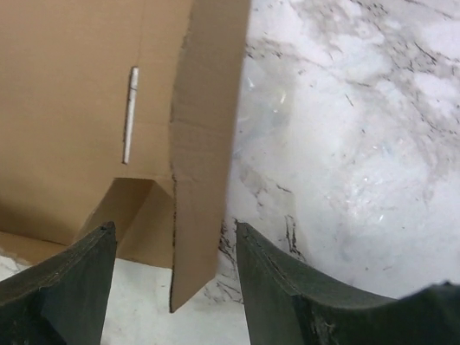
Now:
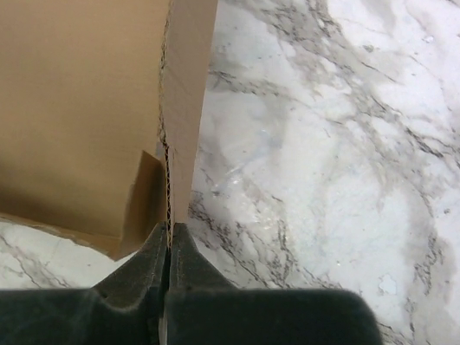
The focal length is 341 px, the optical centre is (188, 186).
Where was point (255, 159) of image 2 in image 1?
[254, 140]
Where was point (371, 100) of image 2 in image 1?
[414, 49]
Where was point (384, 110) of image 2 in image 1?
[434, 61]
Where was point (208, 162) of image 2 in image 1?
hidden
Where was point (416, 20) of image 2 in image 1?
out of view
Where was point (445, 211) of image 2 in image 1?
out of view
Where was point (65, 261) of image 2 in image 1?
hidden
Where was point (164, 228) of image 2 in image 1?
on the gripper
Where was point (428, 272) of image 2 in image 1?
out of view
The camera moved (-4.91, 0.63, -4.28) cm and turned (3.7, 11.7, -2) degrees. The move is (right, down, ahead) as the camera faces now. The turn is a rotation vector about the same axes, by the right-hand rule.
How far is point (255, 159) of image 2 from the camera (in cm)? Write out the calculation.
Same point in image 1: (254, 140)
Lens distortion: small
With the camera's turn undone = (254, 140) rotated by (-3.7, -11.7, 2) degrees = (184, 164)
Disparity in x = 184 - 255 = -71 px
Pixels from centre = 184 - 188 = -4 px
Depth = (focal length * move right - pixels from centre * move ahead) / disparity = (341 * (-4.91) - (-4) * (-4.28)) / (-71) = (-1674.31 - 17.12) / (-71) = -1691.43 / (-71) = 23.8 cm
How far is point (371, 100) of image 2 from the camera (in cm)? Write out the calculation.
Same point in image 1: (414, 49)
Lens distortion: small
With the camera's turn undone = (414, 49) rotated by (-3.7, -11.7, 2) degrees = (325, 92)
Disparity in x = 325 - 371 = -46 px
Pixels from centre = 325 - 188 = 137 px
Depth = (focal length * move right - pixels from centre * move ahead) / disparity = (341 * (-4.91) - 137 * (-4.28)) / (-46) = (-1674.31 - (-586.36)) / (-46) = -1087.95 / (-46) = 23.7 cm
